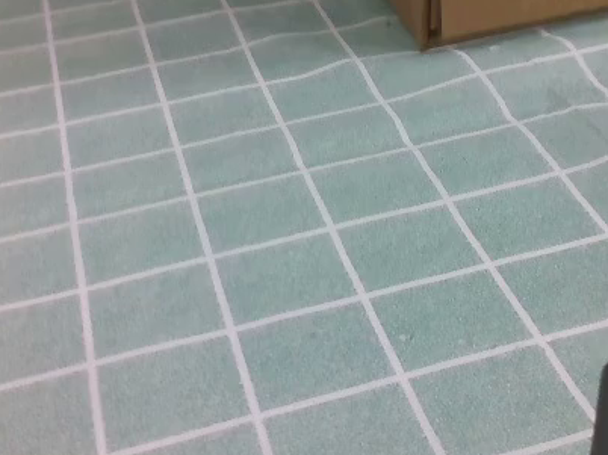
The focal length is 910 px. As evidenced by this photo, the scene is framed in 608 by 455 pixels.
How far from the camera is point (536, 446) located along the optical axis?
0.265 metres

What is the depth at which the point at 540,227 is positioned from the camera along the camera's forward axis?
0.341 metres

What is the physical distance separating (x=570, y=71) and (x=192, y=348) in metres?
0.229

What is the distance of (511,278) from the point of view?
32.1 centimetres

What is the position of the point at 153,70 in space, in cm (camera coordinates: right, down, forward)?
(-7.5, -7.8, 45.8)

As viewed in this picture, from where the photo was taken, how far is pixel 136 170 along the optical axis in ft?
1.279

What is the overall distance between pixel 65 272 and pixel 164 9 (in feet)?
0.714

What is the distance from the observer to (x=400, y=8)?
469 millimetres

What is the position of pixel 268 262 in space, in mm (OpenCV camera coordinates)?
(-13, 13, 337)

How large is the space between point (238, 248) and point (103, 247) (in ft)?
0.172

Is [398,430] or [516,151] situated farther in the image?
[516,151]

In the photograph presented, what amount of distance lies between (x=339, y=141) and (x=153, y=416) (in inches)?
6.27

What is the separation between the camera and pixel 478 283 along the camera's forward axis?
32.0 centimetres

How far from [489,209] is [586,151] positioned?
5.6cm

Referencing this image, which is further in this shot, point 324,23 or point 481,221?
point 324,23

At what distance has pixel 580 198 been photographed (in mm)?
353

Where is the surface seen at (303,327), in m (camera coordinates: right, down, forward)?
(0.000, 0.034, 0.310)

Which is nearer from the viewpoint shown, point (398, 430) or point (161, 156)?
point (398, 430)

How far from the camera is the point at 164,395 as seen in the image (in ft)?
0.956

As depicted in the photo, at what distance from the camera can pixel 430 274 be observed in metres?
0.325

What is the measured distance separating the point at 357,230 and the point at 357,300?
38 millimetres
